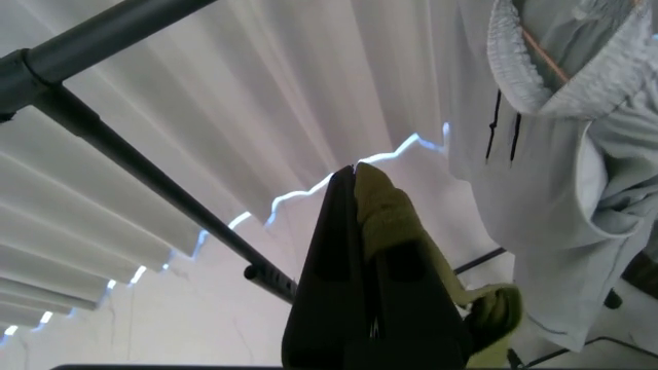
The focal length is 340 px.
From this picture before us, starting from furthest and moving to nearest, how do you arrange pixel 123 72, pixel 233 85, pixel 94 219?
pixel 94 219 > pixel 233 85 > pixel 123 72

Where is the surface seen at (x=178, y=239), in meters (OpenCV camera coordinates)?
(-0.658, 0.236, 1.452)

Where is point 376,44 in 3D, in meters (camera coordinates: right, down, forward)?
(0.152, -0.444, 1.040)

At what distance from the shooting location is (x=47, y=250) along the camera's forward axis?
1.236 m

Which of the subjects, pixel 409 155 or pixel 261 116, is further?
pixel 409 155

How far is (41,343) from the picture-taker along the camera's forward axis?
1.527m

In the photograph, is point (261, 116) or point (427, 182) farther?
point (427, 182)

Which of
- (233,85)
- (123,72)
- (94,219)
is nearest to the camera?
(123,72)

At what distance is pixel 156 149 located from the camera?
3.573 feet

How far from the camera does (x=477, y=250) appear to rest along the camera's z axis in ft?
3.794

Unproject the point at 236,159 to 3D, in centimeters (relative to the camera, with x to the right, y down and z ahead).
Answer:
(-34.5, -10.0, 125.8)

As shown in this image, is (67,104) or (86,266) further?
(86,266)

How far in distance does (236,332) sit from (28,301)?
0.929 m

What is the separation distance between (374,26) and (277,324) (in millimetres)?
1078

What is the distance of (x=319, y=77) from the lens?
42.41 inches

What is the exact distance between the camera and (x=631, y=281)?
3.154 feet

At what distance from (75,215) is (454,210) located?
1.381 m

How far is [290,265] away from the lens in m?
1.350

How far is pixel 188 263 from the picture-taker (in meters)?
1.516

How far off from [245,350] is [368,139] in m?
0.943

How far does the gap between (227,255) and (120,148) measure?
1230 mm

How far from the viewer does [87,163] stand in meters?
1.050

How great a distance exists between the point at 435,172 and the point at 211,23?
0.982 meters
